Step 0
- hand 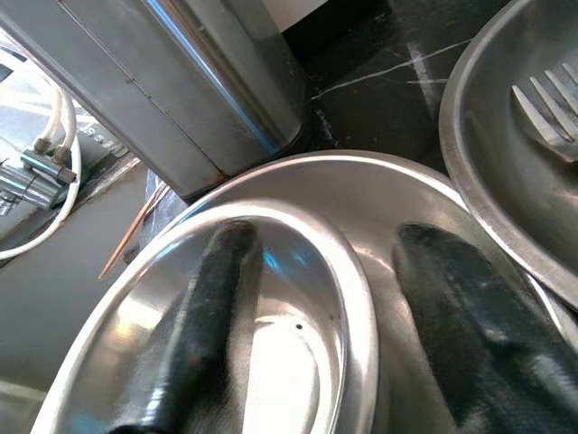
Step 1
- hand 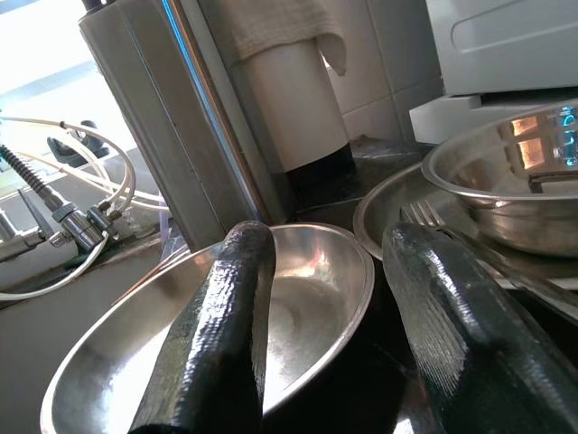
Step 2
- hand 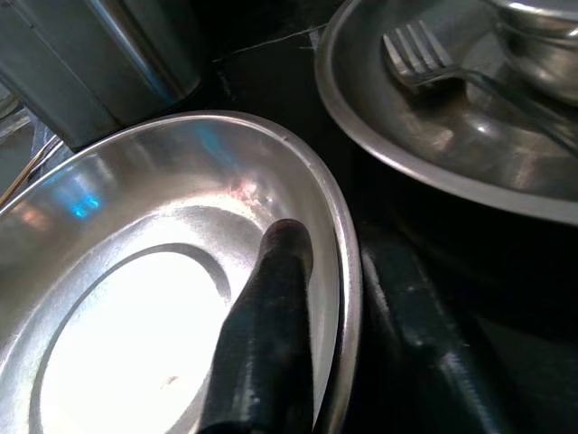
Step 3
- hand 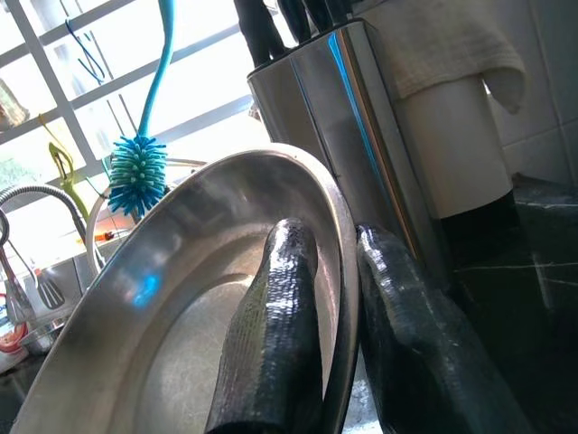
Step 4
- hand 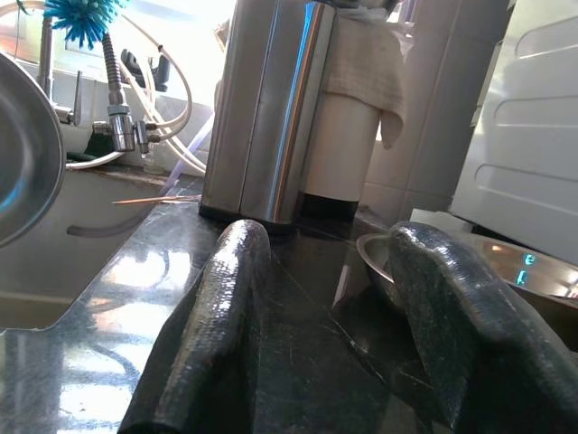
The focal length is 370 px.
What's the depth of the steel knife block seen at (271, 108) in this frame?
37.1 centimeters
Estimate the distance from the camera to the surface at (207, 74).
62.1 centimeters
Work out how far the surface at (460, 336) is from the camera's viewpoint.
6.3 centimeters
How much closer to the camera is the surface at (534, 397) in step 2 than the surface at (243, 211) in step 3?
9.6 centimeters
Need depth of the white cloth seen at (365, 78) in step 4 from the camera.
48.0 centimeters
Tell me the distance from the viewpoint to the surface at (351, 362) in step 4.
19.2 centimeters
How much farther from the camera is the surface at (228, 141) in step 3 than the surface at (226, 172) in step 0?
37.1 centimeters
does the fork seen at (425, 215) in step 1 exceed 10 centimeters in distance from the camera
Yes
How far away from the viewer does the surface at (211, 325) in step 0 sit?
6.1 centimeters
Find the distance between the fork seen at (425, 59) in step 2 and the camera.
15.6 centimeters
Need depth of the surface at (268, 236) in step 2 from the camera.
9.5 centimeters
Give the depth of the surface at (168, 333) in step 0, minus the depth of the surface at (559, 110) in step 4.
-33.8 centimeters
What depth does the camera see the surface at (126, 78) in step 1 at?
30.3 centimeters
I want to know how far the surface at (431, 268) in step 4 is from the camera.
7.4 centimeters
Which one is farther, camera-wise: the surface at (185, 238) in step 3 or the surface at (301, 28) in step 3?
The surface at (301, 28) in step 3
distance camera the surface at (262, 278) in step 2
7.4 centimeters
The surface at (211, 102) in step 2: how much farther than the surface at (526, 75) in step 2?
10.7 centimeters
